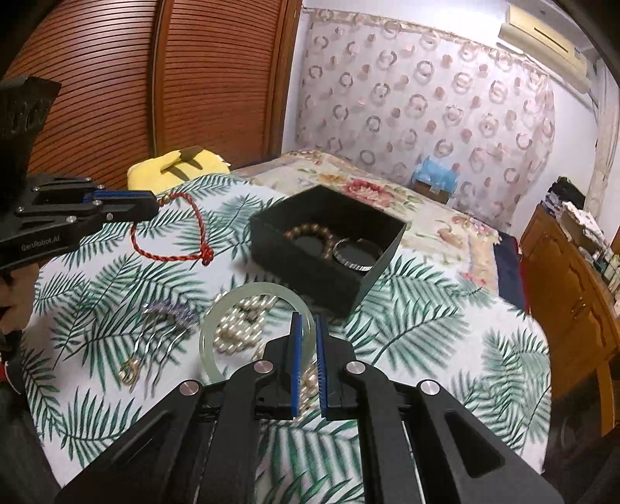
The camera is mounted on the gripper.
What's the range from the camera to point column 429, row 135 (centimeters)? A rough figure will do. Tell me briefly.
Point column 429, row 135 is at a depth of 159 centimeters.
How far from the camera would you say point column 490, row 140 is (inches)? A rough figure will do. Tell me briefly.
The distance between the lens and point column 490, row 140 is 52 inches.
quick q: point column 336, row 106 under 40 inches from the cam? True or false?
false
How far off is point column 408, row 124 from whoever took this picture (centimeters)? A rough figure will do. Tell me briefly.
Point column 408, row 124 has a depth from the camera of 162 centimeters.
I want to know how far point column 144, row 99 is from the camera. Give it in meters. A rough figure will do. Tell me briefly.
The depth of point column 144, row 99 is 0.56 meters.
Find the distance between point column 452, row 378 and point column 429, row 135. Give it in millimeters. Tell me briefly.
The real-world distance between point column 452, row 378 and point column 429, row 135 is approximately 2017 millimeters.
